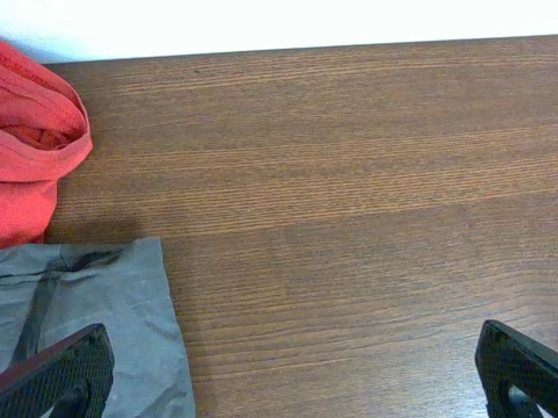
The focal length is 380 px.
In which direction and by how much should the end effector translate sideways to align with the red cloth near (6, 115)? Reply in plain English.
The side-to-side move that centers the gripper on the red cloth near (6, 115) is 19.8 centimetres to the left.
How far does the red cloth near (6, 115) lie from the point of view of this shot? Reply in plain English.
Seen from the camera, the red cloth near (6, 115) lies at a depth of 25.5 centimetres.
How far in front of the tool tip does the grey garment near (11, 301) sit along the gripper's axis, ignoring sideways offset? Reply in plain English.
To be level with the grey garment near (11, 301), the gripper must still advance 11.4 centimetres.
Does the end effector need a leftward or rightward shift to align with the grey garment near (11, 301)? Reply in plain English.
To reach the grey garment near (11, 301), the hand has to go left.
